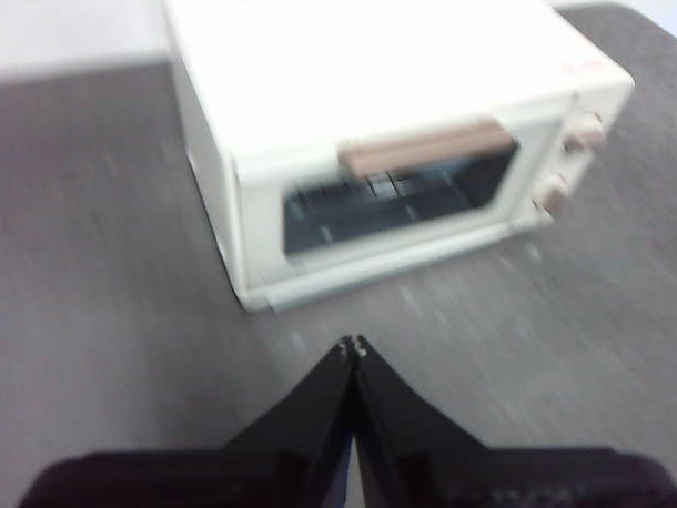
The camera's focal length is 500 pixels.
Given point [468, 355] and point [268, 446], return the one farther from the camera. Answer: Point [468, 355].
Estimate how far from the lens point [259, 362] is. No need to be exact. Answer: 18in.
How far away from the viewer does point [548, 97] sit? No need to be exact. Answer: 16in.
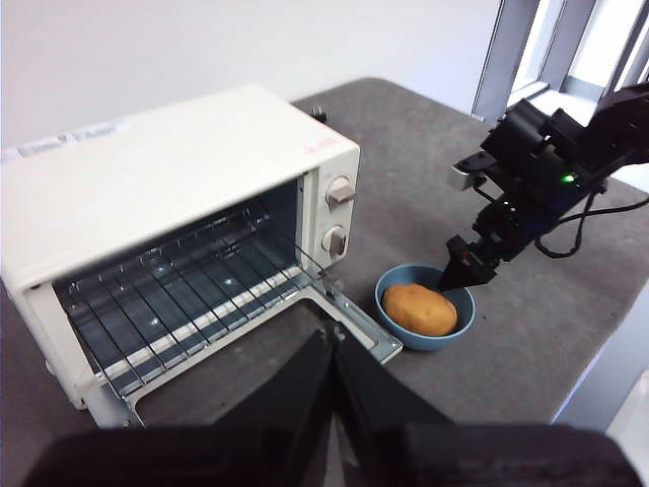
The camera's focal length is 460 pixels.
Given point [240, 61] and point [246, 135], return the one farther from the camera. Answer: Point [240, 61].
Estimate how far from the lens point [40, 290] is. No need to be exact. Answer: 14in.
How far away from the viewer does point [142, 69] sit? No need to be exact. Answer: 31in.
